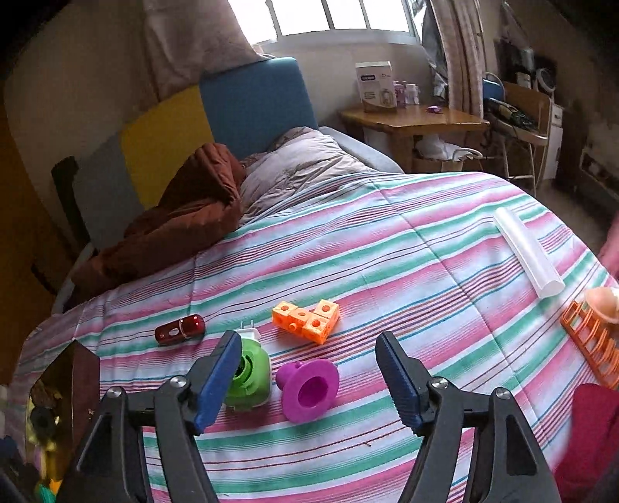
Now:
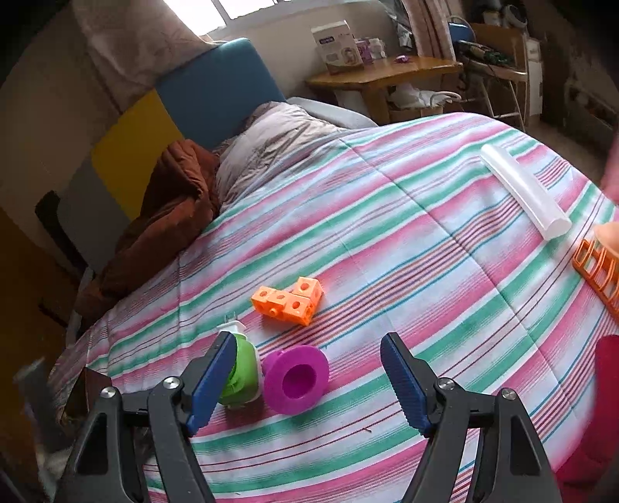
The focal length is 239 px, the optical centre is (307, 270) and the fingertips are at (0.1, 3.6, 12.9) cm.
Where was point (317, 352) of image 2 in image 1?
[332, 368]
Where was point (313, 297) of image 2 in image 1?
[332, 319]
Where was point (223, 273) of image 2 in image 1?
[242, 282]
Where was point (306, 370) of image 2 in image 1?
[319, 383]
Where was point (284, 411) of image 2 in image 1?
[293, 418]
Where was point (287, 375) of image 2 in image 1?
[304, 385]
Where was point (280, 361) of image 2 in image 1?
[299, 371]
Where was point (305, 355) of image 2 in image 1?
[322, 369]
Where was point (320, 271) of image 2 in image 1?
[339, 297]
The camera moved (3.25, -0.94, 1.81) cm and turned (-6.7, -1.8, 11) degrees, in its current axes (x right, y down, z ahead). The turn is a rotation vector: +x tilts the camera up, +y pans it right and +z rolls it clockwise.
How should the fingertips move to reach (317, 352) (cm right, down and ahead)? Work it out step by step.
Match in image 1: (332, 368)
Lens distortion: too large to triangulate
Estimated depth: about 17.0 cm
Right of the camera: about 0.7 cm
Down from the camera: about 6.1 cm
From the fingertips = (right, down, depth) - fingertips = (0.7, 6.1, 17.0) - (0.1, 3.6, 12.9) = (0.6, 2.5, 4.1) cm
Between the fingers? no
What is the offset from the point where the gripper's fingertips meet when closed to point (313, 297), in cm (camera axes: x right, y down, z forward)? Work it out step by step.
Match in image 1: (332, 319)
Lens distortion: small
Corrected for the turn = (332, 319) rotated by (6.7, 1.8, -11) degrees = (345, 284)
Shift in x = 345 - 313 = 32 px
Pixels from centre = 345 - 307 = 38 px
Depth = (focal length * move right - pixels from centre * move ahead) / shift = (239 * 3.25 - 38 * 1.81) / 32 = (776.75 - 68.78) / 32 = 707.97 / 32 = 22.1 cm
Right of the camera = (x - centre x) * depth / focal length = (313 - 307) * 22.1 / 239 = 0.6 cm
Down from the camera = (y - centre y) * depth / focal length = (297 - 270) * 22.1 / 239 = 2.5 cm
From the fingertips = (right, down, depth) - fingertips = (0.6, 2.5, 22.1) - (0.1, 3.6, 12.9) = (0.5, -1.1, 9.2) cm
Between the fingers? no
